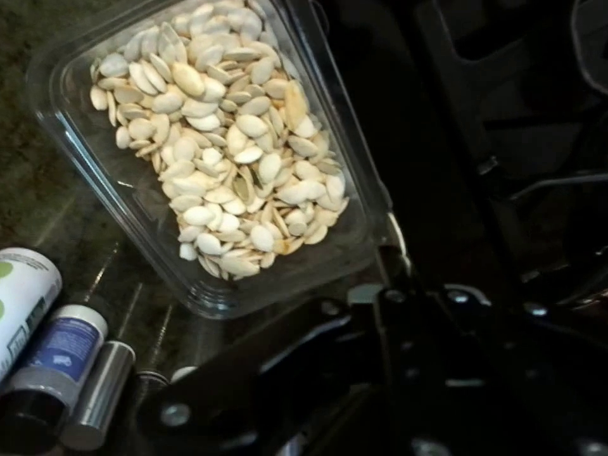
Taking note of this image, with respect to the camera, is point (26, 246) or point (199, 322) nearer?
point (26, 246)

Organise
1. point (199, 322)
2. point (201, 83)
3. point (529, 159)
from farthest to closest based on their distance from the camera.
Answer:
1. point (199, 322)
2. point (529, 159)
3. point (201, 83)

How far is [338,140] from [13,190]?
0.739ft

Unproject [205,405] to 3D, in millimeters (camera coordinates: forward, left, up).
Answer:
(87, 18, -33)

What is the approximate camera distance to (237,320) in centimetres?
39.1

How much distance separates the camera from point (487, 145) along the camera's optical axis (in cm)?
27.5

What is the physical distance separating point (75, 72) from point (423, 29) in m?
0.18

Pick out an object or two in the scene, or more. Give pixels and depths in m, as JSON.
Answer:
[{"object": "container", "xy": [106, 197], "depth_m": 0.274}]

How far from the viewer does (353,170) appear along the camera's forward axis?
0.895 ft

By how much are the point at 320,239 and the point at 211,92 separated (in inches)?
4.37

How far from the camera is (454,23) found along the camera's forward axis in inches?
9.43

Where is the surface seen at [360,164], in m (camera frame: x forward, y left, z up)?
(0.262, -0.032, 0.036)

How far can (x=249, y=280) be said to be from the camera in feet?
1.02

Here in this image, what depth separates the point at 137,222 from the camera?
0.936ft

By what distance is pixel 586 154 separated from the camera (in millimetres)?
276

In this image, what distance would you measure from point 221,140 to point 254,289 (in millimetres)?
101

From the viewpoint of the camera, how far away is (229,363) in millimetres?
99

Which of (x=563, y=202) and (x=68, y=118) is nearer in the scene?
(x=68, y=118)
